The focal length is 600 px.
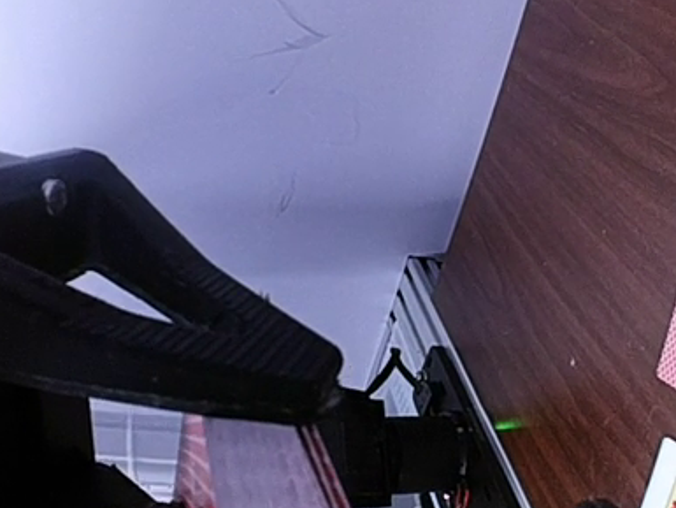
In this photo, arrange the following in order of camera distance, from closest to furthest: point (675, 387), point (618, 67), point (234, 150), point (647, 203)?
point (675, 387)
point (647, 203)
point (618, 67)
point (234, 150)

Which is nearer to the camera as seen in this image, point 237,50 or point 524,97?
point 524,97

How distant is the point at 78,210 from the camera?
4.39 inches

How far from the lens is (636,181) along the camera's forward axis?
11.67 inches

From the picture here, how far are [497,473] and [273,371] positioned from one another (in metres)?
0.371

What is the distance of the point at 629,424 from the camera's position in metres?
0.286

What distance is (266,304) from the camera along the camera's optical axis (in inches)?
3.92

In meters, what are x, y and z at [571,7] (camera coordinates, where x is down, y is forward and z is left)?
(-0.166, 0.358, -0.157)

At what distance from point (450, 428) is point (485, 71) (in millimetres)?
308

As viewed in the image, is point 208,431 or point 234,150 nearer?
point 208,431

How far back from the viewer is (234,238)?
1.892 ft

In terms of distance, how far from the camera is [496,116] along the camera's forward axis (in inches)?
18.11

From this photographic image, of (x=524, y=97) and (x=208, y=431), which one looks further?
(x=524, y=97)

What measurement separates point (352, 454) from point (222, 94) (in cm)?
31.0

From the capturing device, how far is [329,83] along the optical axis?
1.637 ft

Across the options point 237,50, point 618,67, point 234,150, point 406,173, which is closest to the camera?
point 618,67

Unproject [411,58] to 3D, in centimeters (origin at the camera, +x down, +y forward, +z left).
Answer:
(-16.8, 49.2, -6.3)

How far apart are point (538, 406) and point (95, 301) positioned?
34.9 centimetres

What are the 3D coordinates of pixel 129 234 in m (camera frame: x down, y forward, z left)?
(-0.003, 0.112, 0.041)

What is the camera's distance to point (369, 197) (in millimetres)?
571

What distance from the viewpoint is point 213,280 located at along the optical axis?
0.104 meters

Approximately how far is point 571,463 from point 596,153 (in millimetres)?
189

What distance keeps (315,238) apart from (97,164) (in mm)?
474
